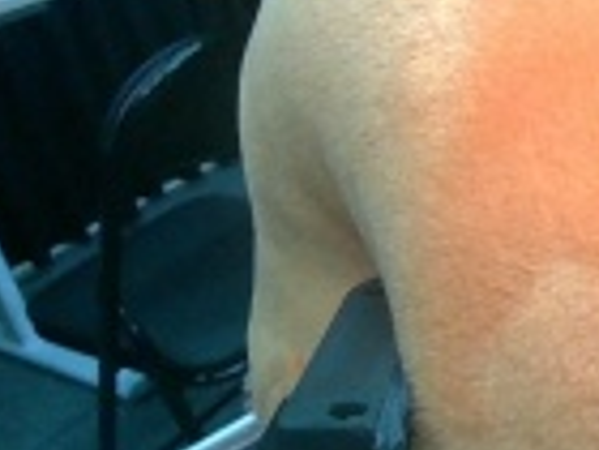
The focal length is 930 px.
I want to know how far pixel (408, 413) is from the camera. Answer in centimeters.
8.2 cm.
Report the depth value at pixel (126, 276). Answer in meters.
About 1.313 m from the camera.
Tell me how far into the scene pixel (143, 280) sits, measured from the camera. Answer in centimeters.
About 129.6 cm from the camera.
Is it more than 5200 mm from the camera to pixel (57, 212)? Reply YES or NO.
NO.
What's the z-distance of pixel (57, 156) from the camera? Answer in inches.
The camera is 93.4 in from pixel (57, 156).
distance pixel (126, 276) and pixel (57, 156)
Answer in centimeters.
Around 112.6 cm, point to point.
